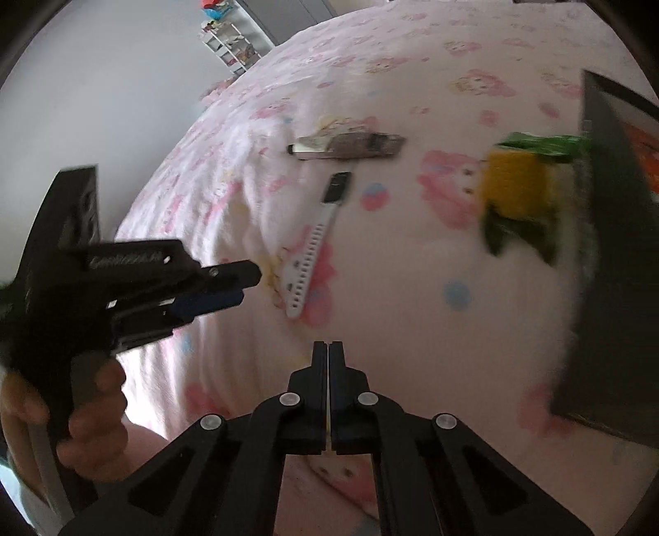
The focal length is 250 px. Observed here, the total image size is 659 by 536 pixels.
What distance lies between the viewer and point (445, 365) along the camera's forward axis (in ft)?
0.41

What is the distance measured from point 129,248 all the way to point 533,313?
21.7 centimetres

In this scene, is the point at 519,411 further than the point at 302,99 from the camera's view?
No

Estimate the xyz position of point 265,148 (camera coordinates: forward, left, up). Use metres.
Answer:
(0.303, 0.080, 0.180)

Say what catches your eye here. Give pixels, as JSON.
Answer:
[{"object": "white shelf", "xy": [234, 45]}, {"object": "dark box", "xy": [610, 255]}]

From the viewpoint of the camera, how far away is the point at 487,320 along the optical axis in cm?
12.4

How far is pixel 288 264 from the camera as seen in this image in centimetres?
20.6

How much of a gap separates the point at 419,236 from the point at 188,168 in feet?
1.66

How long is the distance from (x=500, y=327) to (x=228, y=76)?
105.19 inches

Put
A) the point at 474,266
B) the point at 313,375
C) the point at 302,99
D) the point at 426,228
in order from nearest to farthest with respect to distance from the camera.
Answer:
the point at 313,375, the point at 474,266, the point at 426,228, the point at 302,99

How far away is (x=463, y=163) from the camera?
168mm

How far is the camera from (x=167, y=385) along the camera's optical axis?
8.53 inches

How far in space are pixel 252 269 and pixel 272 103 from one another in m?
0.38

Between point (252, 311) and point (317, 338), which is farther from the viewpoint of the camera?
point (252, 311)

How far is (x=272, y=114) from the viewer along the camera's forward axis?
0.35 metres

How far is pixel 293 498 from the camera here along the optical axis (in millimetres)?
116

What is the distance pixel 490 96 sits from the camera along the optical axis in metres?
0.18

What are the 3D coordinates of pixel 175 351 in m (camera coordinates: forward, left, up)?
(0.227, 0.156, -0.072)
